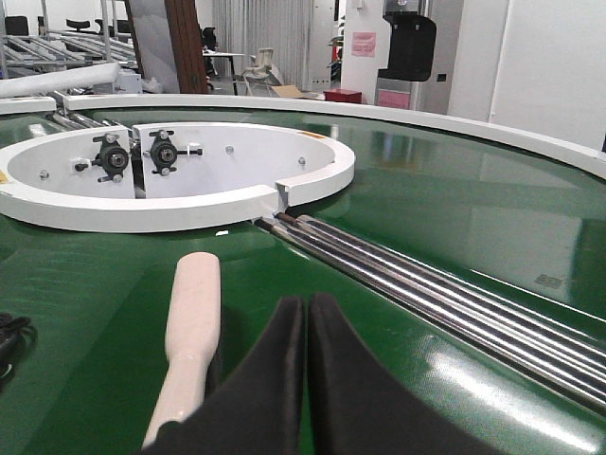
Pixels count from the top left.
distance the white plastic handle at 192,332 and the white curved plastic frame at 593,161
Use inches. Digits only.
37.1
